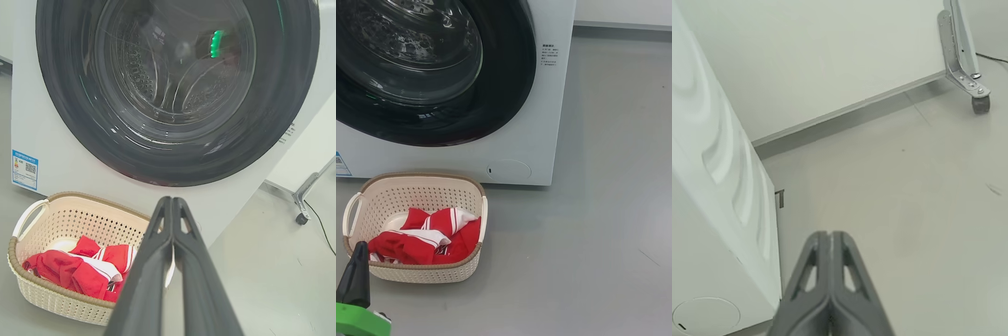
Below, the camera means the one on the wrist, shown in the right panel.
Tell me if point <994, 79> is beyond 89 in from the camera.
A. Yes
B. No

B.

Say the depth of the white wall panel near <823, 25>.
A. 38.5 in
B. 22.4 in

A.

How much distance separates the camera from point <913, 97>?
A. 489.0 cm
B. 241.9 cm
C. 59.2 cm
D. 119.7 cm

D.

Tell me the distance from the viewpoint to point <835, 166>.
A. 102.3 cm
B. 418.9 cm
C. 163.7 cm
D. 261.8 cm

A.

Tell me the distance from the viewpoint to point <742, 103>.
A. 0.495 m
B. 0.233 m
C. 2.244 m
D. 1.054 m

D.

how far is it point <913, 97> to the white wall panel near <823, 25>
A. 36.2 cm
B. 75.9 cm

A.

